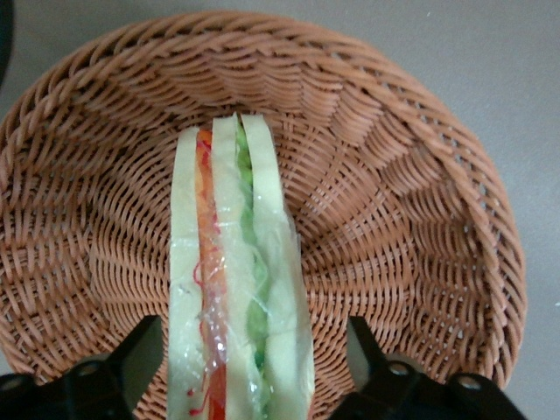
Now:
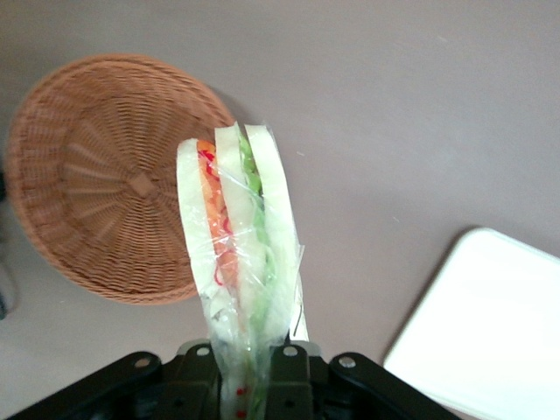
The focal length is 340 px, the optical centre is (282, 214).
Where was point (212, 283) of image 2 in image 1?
moved
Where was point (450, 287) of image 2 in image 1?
out of view
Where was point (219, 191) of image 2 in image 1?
moved
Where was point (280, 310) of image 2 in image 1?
moved
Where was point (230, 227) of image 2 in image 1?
moved
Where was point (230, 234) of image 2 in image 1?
moved
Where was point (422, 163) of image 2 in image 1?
out of view
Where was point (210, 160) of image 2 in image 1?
moved
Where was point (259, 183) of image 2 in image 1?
moved
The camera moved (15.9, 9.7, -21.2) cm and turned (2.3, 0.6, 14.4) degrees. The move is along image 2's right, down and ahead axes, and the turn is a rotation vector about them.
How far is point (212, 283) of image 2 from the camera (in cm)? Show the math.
Same point in image 1: it moved, so can't triangulate
Estimated depth ≈ 12.2 cm
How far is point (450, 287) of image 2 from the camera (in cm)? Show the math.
Same point in image 1: out of view, so can't triangulate
Estimated depth ≈ 46.2 cm
